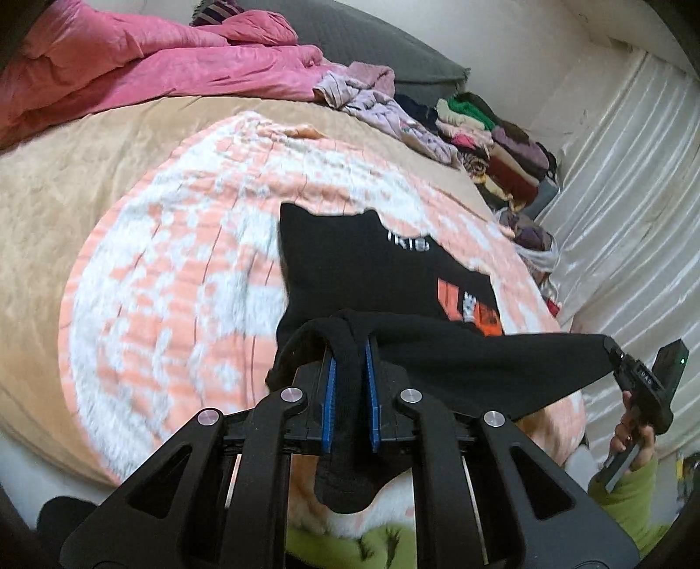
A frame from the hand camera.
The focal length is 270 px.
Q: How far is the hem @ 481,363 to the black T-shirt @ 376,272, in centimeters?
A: 20.0 cm
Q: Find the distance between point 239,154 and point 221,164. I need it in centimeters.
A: 5.1 cm
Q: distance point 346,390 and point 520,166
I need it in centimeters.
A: 211.9 cm
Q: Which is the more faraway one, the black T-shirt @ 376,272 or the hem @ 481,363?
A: the black T-shirt
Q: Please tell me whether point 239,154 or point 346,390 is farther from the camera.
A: point 239,154
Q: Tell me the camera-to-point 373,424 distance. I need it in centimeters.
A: 6.5 cm
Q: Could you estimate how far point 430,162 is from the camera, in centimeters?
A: 96.9 cm
